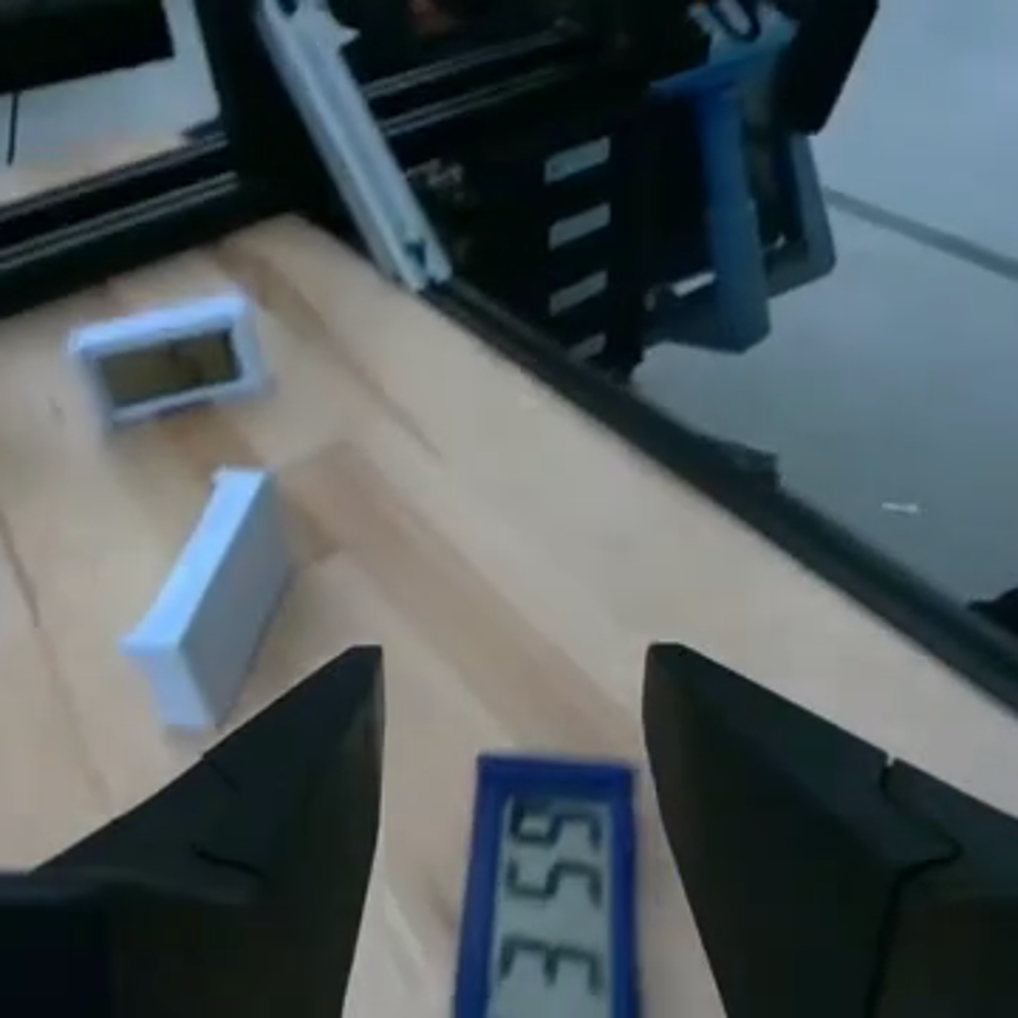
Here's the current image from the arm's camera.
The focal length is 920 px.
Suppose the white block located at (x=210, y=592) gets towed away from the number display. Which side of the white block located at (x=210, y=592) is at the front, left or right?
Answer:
left
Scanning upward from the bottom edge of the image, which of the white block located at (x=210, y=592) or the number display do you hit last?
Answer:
the white block
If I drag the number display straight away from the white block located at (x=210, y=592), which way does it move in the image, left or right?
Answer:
right
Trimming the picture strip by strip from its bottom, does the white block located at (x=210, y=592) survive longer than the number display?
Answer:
yes
